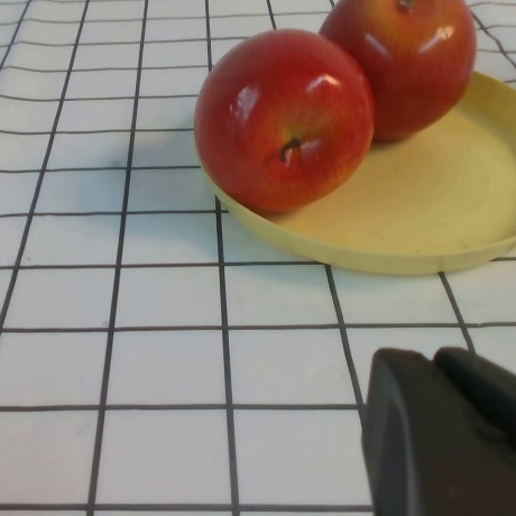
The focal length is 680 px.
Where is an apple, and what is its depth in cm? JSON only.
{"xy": [284, 112], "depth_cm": 28.8}
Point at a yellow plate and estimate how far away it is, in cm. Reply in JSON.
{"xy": [433, 201], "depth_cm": 33.7}
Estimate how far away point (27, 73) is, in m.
0.469
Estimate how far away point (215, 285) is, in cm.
30.5
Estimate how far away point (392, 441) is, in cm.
8.5
